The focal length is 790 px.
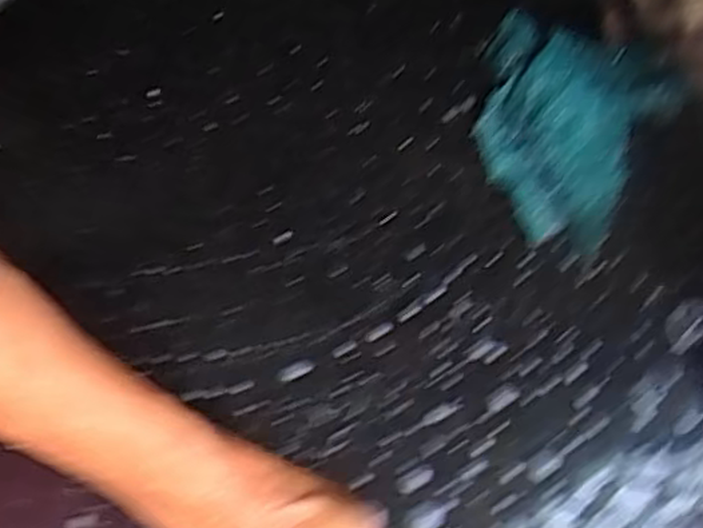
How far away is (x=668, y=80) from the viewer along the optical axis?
457 mm

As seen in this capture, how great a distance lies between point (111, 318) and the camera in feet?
1.452

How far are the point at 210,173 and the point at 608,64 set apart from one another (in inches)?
9.59

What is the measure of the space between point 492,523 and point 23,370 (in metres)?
0.244

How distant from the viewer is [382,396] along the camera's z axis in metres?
0.433

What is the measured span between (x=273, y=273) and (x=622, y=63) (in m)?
0.239

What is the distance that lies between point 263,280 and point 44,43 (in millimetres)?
199

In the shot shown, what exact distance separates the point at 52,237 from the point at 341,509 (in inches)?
8.85

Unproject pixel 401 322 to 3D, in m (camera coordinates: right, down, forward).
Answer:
(0.028, 0.033, 0.440)

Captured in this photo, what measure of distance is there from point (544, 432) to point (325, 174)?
19.0cm

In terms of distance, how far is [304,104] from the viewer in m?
0.470

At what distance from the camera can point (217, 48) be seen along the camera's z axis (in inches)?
18.81

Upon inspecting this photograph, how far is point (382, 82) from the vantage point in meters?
0.472

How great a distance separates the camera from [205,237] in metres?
0.452

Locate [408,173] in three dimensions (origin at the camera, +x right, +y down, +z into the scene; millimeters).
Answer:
(33, -53, 460)

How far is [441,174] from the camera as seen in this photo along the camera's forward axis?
45.8 cm

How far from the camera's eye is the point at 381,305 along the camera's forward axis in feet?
1.454

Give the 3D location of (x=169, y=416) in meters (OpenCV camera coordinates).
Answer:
(-0.085, 0.071, 0.367)
